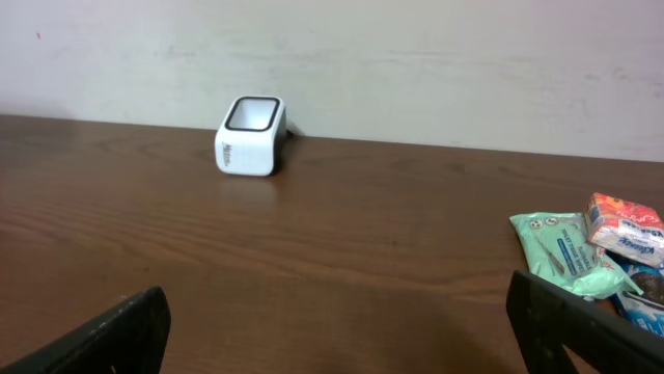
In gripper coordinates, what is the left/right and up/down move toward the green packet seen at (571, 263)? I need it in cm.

It's 22.5 cm right and 12.4 cm down.

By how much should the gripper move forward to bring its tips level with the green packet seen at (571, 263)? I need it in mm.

I'd say 183 mm.

